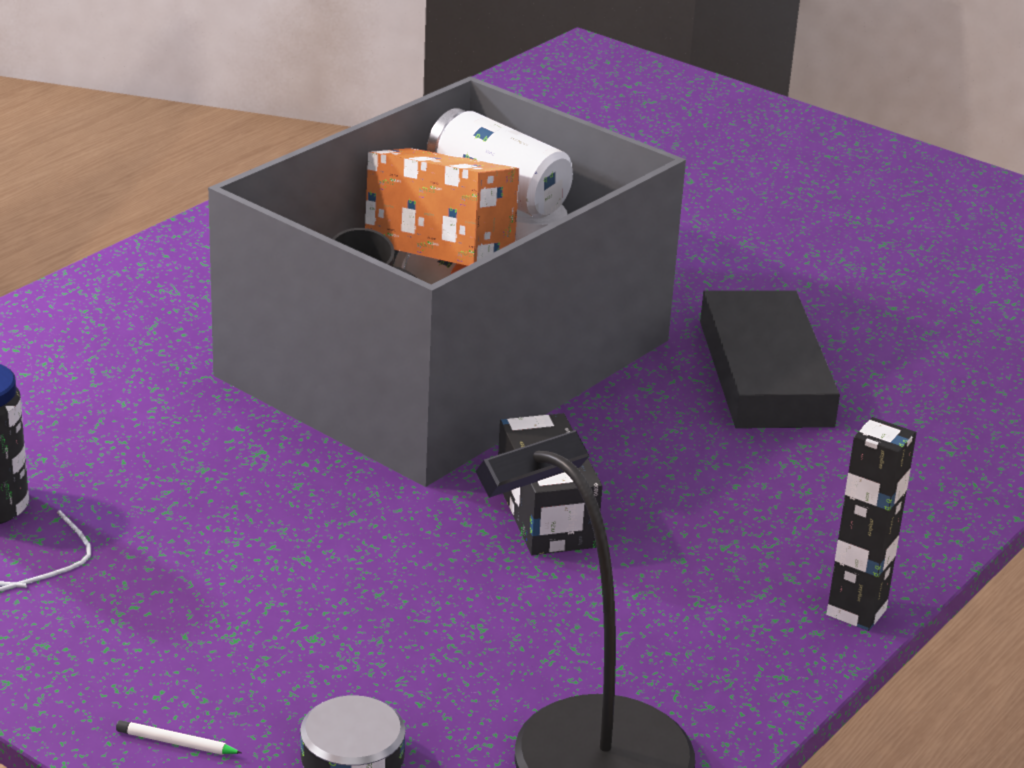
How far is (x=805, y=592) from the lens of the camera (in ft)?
6.617

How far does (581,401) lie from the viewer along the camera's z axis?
7.497 ft

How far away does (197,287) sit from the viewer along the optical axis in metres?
2.454

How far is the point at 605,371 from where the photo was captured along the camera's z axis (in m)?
2.322

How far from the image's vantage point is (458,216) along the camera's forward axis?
225.3 centimetres

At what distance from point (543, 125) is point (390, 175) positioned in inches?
7.62

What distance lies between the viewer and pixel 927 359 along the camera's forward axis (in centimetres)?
239.4

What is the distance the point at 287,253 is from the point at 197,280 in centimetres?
35.8

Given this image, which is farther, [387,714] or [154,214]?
[154,214]

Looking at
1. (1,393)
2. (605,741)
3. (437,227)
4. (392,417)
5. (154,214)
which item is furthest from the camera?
(154,214)

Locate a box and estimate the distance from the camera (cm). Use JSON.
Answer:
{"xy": [870, 522], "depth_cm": 191.7}

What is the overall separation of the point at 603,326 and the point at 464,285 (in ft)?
0.879

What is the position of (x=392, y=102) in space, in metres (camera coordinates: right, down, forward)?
(-0.266, -0.626, 4.847)

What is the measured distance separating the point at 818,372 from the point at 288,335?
21.78 inches

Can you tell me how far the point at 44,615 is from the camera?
193.4 centimetres

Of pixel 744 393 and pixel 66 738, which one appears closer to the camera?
pixel 66 738

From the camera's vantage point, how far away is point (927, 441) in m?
2.250

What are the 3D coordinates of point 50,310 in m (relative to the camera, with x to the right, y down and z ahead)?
(-0.507, -0.081, 2.394)
